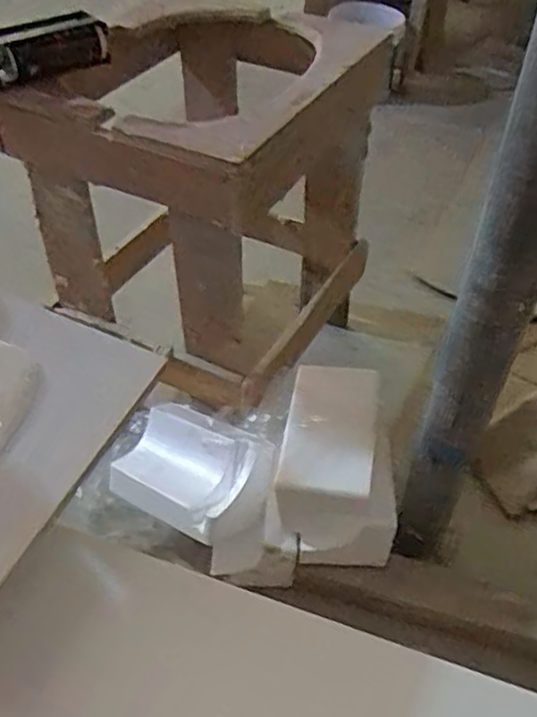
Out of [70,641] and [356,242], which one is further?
[356,242]

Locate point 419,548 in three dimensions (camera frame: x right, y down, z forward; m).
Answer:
(0.252, 0.316, 1.128)

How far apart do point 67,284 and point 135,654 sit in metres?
0.91

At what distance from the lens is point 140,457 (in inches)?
45.01

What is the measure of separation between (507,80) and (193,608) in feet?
8.34

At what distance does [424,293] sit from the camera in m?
1.68

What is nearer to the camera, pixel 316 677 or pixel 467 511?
pixel 316 677

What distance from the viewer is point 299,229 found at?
56.94 inches

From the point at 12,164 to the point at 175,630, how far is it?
184.7 cm

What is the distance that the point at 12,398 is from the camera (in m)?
0.33

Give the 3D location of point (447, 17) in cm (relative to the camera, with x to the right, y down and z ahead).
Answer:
(64.6, -123.3, 243.3)

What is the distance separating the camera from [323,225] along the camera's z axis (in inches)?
55.01

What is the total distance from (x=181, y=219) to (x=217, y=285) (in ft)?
0.39

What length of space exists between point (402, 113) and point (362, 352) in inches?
39.78

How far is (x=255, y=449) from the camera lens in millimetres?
1091

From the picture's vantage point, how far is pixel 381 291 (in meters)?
1.70

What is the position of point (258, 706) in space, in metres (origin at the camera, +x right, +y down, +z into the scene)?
(-0.005, 0.184, 0.359)

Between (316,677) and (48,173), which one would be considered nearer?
(316,677)

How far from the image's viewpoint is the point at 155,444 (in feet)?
3.75

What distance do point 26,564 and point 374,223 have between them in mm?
1613

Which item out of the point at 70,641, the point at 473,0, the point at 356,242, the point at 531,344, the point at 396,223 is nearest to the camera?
the point at 70,641

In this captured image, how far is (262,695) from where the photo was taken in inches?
14.23

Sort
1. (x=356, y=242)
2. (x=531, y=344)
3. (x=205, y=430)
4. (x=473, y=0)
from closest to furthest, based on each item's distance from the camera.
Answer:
(x=205, y=430) < (x=356, y=242) < (x=531, y=344) < (x=473, y=0)
